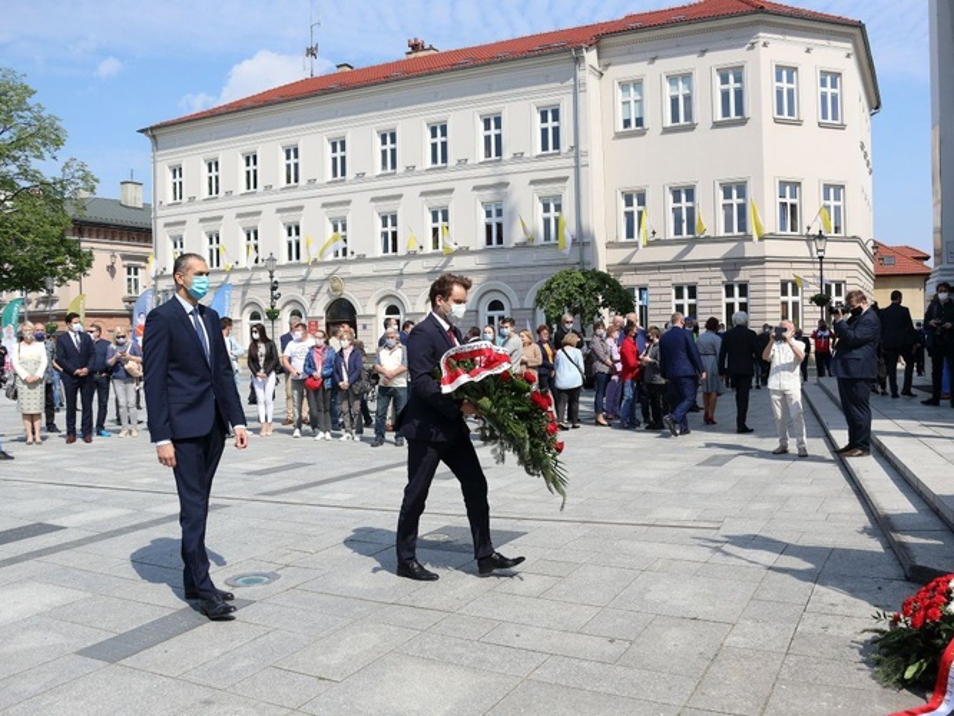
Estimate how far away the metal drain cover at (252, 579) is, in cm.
589.1
